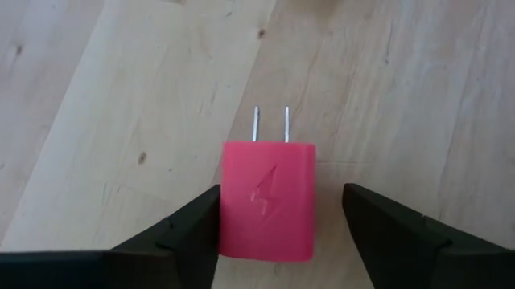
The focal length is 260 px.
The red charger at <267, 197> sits 2.6 cm from the gripper's fingertips.
